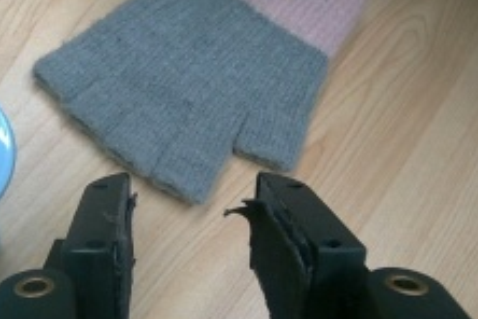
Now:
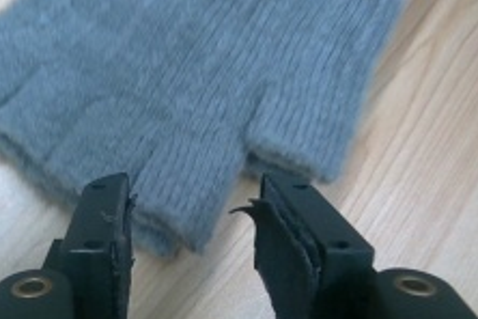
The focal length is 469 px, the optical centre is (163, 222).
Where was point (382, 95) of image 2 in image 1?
[334, 113]
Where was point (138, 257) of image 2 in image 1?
[166, 202]
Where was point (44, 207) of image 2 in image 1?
[101, 162]
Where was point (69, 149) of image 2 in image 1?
[123, 123]
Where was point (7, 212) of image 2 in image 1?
[75, 162]
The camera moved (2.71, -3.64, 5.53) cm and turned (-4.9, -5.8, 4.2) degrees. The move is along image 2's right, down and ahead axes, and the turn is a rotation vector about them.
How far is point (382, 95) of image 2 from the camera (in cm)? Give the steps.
Match in image 1: (334, 113)
Lens distortion: small
Without the rotation = (334, 113) rotated by (4.9, 5.8, -4.2) degrees = (385, 49)
Disparity in y = 49 - 95 = -46 px
Pixels from centre = 49 - 222 = -173 px
Depth = (focal length × move down - pixels from centre × move ahead) / disparity = (469 × (-3.64) - (-173) × 5.53) / (-46) = (-1707.16 - (-956.69)) / (-46) = -750.47 / (-46) = 16.3 cm
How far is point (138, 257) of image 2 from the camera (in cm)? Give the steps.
Match in image 1: (166, 202)
Lens distortion: small
Without the rotation = (166, 202) rotated by (4.9, 5.8, -4.2) degrees = (211, 159)
Disparity in y = 159 - 257 = -98 px
Pixels from centre = 159 - 222 = -63 px
Depth = (focal length × move down - pixels from centre × move ahead) / disparity = (469 × (-3.64) - (-63) × 5.53) / (-98) = (-1707.16 - (-348.39)) / (-98) = -1358.77 / (-98) = 13.9 cm
